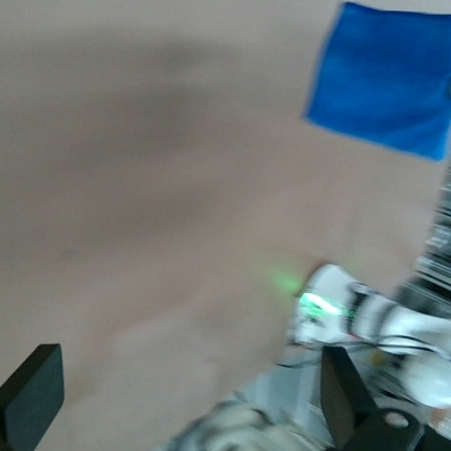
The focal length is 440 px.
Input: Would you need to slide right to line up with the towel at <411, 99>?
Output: yes
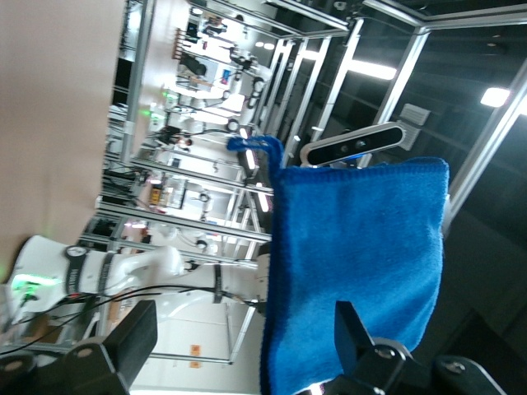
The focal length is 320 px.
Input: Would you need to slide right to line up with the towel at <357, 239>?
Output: yes
